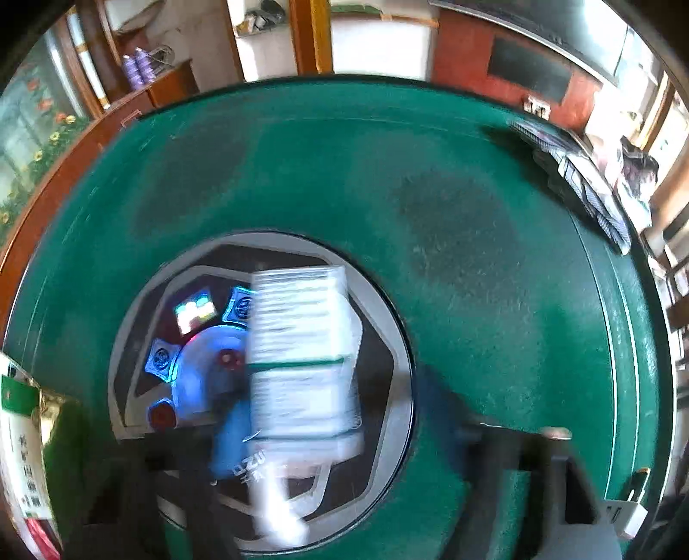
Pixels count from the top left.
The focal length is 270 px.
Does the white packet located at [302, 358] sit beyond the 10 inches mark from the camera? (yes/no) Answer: no
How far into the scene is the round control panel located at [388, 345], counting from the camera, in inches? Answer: 5.4 inches
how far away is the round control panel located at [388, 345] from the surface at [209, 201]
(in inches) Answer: 7.0 inches
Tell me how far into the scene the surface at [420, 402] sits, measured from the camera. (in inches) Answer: 4.9 inches
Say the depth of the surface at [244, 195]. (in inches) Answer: 7.5 inches
